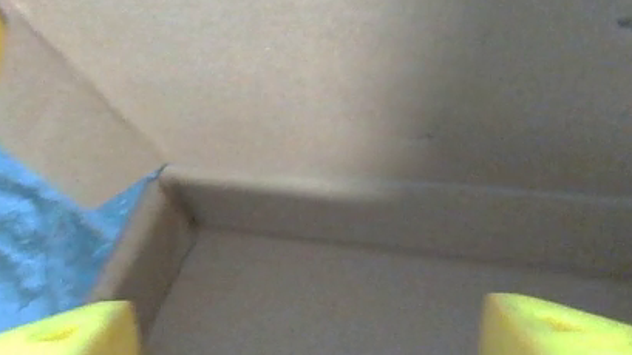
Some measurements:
Moving straight along its axis, the tool tip reaches the level of the box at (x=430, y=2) after 111 mm.
In the plane normal to the approach direction, the tool must move to align with the box by 38 mm to the right and 20 mm up.
